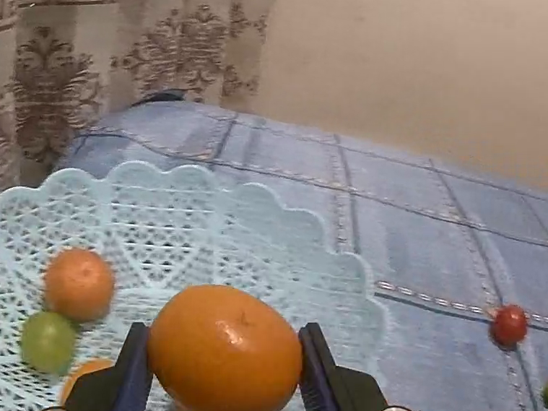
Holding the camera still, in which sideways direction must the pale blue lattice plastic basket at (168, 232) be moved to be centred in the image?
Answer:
right
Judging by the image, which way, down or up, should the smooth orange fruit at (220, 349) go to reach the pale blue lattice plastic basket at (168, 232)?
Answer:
up
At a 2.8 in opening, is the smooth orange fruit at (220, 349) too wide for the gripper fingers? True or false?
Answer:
false
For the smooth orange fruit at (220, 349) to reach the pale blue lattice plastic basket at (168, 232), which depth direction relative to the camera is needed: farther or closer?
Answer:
farther
